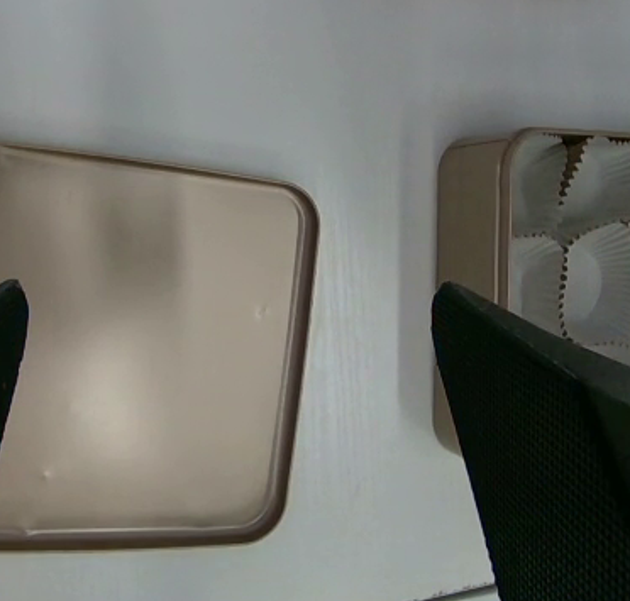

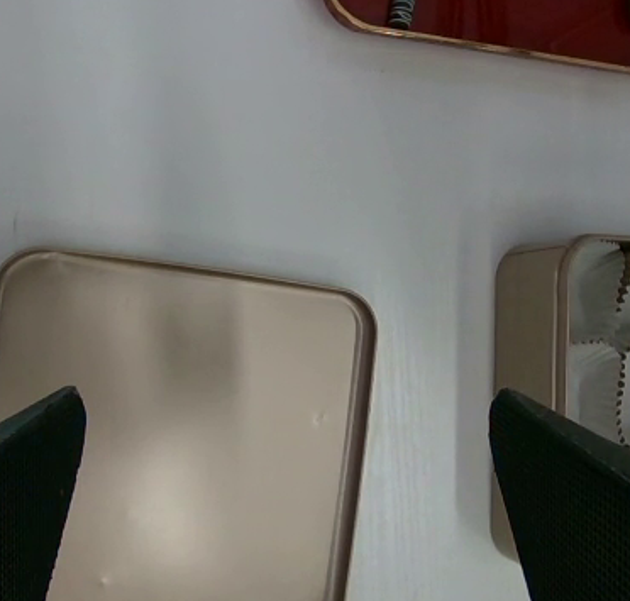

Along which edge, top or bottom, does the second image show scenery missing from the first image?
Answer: Top
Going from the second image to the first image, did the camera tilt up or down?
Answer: Down
